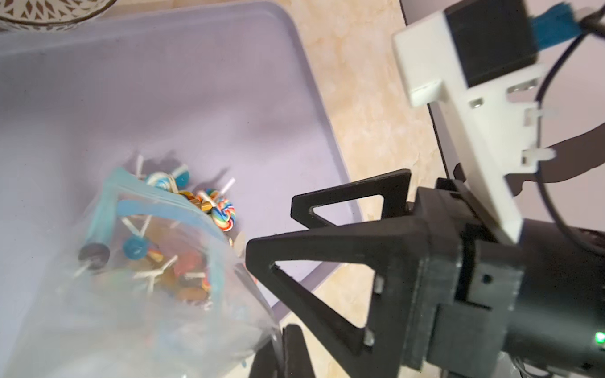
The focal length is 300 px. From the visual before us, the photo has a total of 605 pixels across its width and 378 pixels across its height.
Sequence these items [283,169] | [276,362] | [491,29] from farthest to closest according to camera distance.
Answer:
[283,169] → [491,29] → [276,362]

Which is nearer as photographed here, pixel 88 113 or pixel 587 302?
pixel 587 302

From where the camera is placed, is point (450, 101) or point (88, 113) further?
point (88, 113)

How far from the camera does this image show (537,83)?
12.5cm

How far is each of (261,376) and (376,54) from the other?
1.387 feet

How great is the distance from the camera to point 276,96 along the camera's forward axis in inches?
11.94

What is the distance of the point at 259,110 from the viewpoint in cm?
28.9

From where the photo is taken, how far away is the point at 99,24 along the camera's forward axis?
203 mm

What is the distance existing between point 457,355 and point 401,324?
0.021 m

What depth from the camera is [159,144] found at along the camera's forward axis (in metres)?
0.226

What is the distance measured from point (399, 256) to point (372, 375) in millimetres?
48

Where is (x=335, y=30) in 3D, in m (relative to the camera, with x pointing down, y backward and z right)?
(-0.184, -0.370, 0.039)

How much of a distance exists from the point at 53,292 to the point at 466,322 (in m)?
0.229

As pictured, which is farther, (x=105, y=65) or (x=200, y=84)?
(x=200, y=84)

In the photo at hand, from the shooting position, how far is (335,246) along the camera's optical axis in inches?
5.11

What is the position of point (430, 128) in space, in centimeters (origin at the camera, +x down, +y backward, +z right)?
(-9.0, -49.1, 19.8)

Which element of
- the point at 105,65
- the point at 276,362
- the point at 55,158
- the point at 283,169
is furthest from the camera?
the point at 283,169

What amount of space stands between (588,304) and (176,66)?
27.8cm

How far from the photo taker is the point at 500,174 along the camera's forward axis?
12.4cm

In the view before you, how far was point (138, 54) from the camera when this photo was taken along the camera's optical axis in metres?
0.221

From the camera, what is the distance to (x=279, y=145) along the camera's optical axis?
0.300 metres

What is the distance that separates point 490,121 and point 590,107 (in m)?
0.441

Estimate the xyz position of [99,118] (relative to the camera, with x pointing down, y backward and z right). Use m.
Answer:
(-0.048, -0.201, -0.147)
